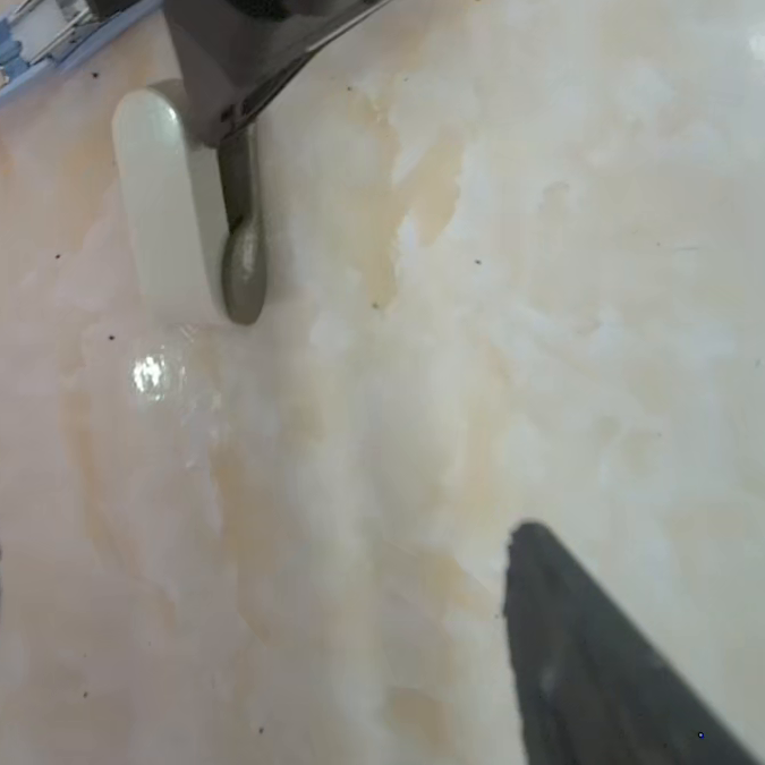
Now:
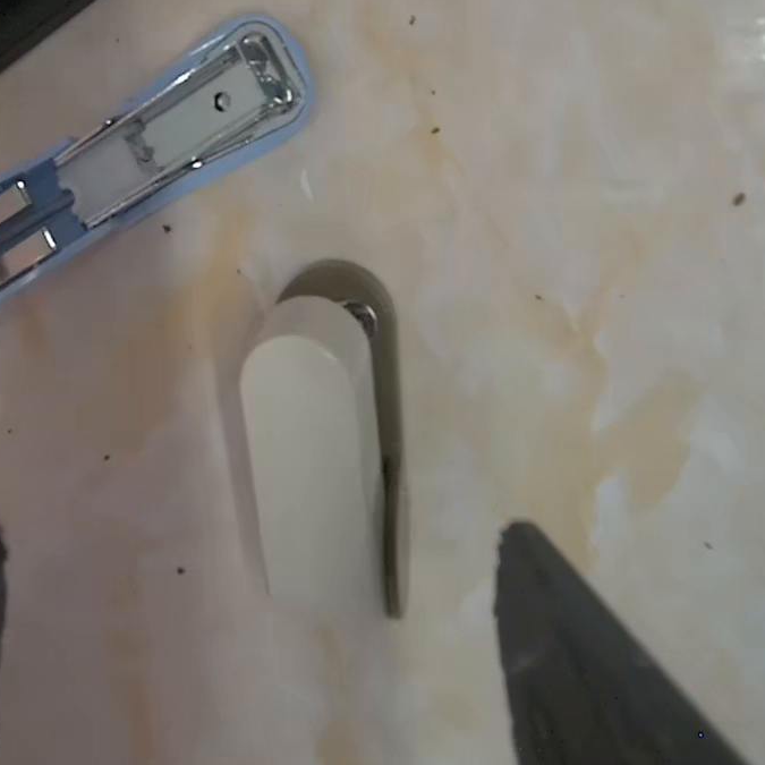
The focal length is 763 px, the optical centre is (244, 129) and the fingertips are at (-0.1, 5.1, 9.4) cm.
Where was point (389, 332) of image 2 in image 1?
[248, 129]
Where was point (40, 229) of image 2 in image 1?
out of view
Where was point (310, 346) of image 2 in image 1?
[154, 98]
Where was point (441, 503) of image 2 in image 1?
[291, 254]
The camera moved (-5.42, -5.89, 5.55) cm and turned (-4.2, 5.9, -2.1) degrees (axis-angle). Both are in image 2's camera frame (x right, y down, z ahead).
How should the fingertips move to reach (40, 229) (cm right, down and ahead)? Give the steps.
Same point in image 1: out of view, so can't triangulate
Depth by eye ≈ 17.2 cm
Right of the camera ≈ -4.6 cm
Down from the camera ≈ 2.1 cm
Offset = (right, down, depth) - fingertips = (-4.6, 2.1, 17.2) - (-0.1, 5.1, 9.4) = (-4.5, -3.0, 7.8) cm
Would the fingertips close on that exact spot? no
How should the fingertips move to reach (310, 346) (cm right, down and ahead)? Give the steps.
Same point in image 1: (154, 98)
Lens distortion: small
Corrected for the turn = (154, 98) rotated by (4.2, -5.9, 2.1) degrees = (75, 36)
Disparity in y = 36 - 346 = -310 px
Pixels from centre = 36 - 129 = -93 px
Depth = (focal length * move down - pixels from centre * move ahead) / disparity = (763 * (-5.89) - (-93) * 5.55) / (-310) = (-4494.07 - (-516.15)) / (-310) = -3977.92 / (-310) = 12.8 cm
Right of the camera ≈ 1.1 cm
Down from the camera ≈ 3.4 cm
Offset = (right, down, depth) - fingertips = (1.1, 3.4, 12.8) - (-0.1, 5.1, 9.4) = (1.2, -1.7, 3.4) cm
Would the fingertips close on that exact spot? no
